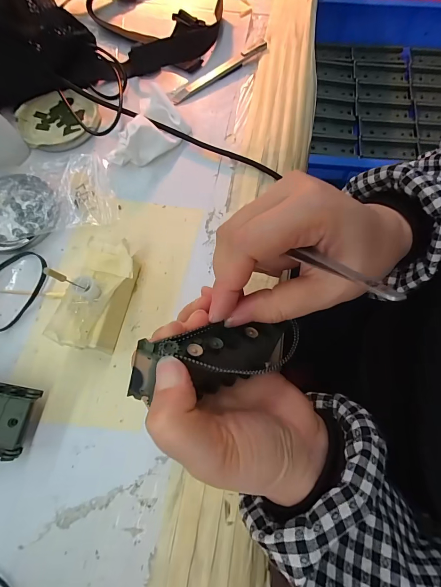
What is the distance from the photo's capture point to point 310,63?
33.7 centimetres

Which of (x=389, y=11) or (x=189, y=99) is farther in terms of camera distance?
(x=389, y=11)

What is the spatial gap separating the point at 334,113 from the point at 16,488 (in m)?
0.63

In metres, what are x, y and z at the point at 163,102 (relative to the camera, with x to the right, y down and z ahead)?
(-0.056, -0.195, 0.310)

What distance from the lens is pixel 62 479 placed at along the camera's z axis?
23.6 centimetres

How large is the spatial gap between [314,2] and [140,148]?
0.32m

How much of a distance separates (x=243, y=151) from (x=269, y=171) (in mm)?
35

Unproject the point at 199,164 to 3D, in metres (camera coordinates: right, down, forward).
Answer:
(-0.020, -0.132, 0.308)

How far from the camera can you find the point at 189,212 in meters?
0.29

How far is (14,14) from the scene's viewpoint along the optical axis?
0.976 ft

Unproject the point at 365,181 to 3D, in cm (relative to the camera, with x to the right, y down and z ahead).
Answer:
(10.4, -8.1, 20.8)

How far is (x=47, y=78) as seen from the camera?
0.31 meters

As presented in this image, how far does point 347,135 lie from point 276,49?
22.4 cm

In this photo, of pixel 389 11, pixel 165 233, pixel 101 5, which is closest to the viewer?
pixel 165 233

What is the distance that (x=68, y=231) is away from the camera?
0.28 metres

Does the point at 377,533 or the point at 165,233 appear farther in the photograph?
the point at 165,233

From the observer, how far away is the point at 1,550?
0.23 m

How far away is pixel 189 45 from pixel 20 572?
47.5cm

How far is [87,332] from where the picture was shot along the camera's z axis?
229 millimetres

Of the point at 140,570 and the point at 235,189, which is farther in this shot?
the point at 235,189

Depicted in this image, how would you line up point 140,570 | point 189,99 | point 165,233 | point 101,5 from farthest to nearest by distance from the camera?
point 101,5 → point 189,99 → point 165,233 → point 140,570

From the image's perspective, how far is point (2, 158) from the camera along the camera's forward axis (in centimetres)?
30.3
